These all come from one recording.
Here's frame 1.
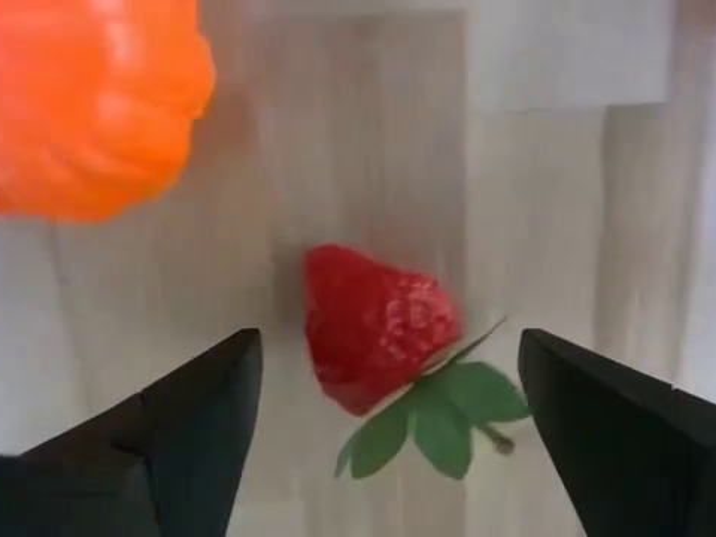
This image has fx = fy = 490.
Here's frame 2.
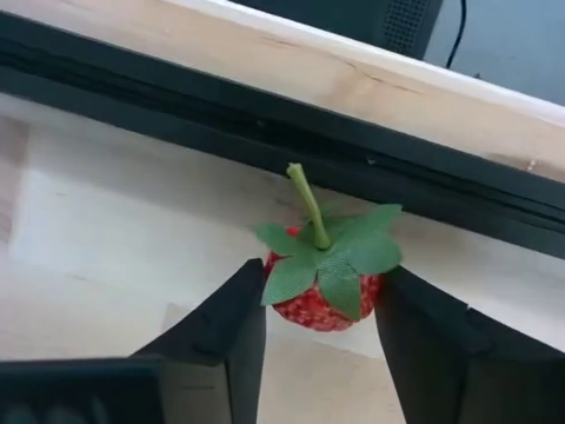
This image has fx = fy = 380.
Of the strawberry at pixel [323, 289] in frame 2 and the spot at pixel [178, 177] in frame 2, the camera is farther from the spot at pixel [178, 177] in frame 2.
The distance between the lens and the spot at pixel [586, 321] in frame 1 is 11.8 cm.
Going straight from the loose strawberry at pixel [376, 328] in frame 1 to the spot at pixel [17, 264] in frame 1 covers 7.8 cm.
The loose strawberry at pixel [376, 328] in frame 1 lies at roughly 8.6 cm from the camera.
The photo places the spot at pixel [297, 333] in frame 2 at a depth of 13.1 cm.
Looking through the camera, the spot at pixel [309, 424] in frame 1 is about 12.0 cm away.
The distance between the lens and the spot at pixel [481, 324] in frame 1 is 11.6 cm.
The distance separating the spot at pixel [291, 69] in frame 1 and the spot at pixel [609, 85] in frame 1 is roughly 6.6 cm.
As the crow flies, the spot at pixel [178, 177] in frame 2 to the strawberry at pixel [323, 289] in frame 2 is 6.3 cm.
